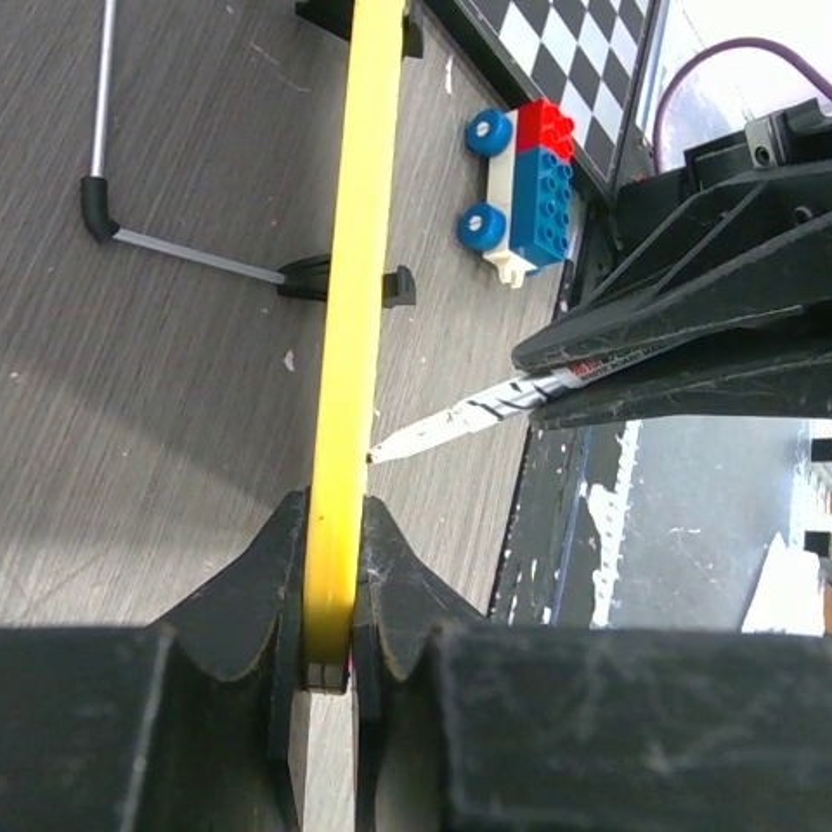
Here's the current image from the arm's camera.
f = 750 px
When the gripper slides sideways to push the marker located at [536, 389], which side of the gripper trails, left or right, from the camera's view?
left
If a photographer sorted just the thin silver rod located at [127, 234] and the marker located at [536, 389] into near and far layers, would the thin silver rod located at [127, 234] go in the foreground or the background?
the background
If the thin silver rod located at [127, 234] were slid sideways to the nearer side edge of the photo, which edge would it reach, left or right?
left
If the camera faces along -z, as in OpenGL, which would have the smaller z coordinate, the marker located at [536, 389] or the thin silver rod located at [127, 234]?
the thin silver rod
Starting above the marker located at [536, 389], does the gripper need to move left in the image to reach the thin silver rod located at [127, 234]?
yes
